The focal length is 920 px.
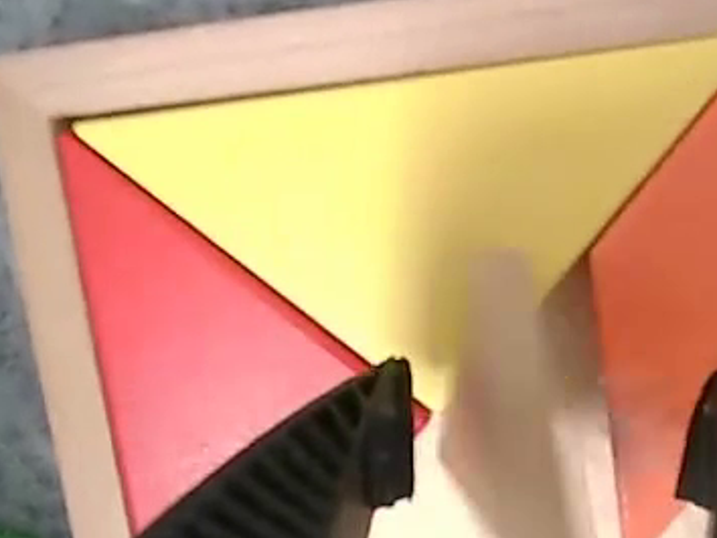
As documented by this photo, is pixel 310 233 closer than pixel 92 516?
Yes

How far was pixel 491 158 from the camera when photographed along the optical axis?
0.447 ft

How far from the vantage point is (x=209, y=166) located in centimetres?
14.6

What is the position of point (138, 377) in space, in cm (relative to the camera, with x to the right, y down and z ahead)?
(-3.6, 1.8, 15.9)

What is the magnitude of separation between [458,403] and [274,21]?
66 millimetres

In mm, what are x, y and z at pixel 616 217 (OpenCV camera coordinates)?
(39, -8, 135)

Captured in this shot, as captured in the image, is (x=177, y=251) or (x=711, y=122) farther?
(x=177, y=251)

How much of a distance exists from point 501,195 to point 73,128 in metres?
0.07

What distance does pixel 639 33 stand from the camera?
12.7 cm

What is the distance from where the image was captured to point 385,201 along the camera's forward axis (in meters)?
0.14

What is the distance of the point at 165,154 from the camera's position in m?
0.15

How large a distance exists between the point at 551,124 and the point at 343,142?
0.03 metres

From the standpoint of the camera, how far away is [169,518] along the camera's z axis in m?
0.10

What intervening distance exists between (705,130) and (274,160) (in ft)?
0.21

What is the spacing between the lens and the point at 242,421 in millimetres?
156

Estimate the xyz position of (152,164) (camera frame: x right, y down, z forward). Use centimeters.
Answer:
(-3.2, -1.6, 14.8)

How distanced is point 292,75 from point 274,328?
0.132 ft

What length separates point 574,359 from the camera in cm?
14.2

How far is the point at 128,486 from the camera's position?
0.16 metres

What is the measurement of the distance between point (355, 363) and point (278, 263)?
0.79 inches

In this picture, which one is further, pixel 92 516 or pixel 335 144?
pixel 92 516
